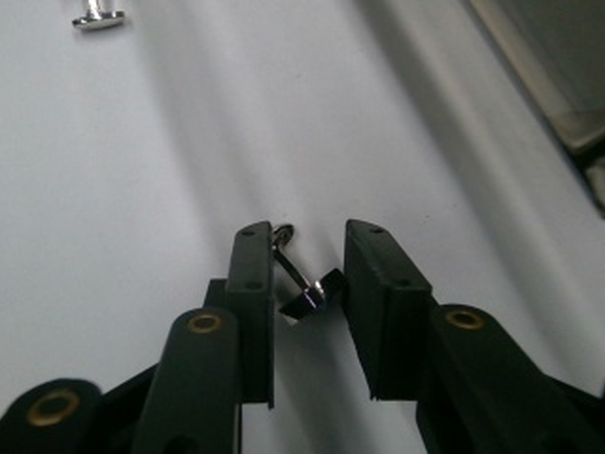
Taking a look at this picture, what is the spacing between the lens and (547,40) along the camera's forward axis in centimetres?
13.2

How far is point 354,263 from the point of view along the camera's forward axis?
8.8cm

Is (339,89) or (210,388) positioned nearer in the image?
(210,388)

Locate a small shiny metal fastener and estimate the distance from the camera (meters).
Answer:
(303,284), 0.100 meters

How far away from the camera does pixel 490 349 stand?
63 mm

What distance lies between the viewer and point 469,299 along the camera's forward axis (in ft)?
0.379

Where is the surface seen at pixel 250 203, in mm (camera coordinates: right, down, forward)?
(-15, -7, 120)

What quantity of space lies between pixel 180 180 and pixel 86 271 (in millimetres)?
37

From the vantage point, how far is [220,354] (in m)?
0.059

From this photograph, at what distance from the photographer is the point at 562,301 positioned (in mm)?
116

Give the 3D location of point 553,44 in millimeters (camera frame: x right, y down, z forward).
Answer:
(76, -56, 131)

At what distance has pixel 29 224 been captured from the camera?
116mm

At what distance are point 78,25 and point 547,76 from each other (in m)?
0.155

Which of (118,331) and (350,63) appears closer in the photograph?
(118,331)

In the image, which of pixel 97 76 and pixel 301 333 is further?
pixel 97 76

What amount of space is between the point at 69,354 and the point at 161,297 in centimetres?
2.9

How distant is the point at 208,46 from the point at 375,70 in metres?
0.056

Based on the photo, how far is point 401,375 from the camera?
0.252ft
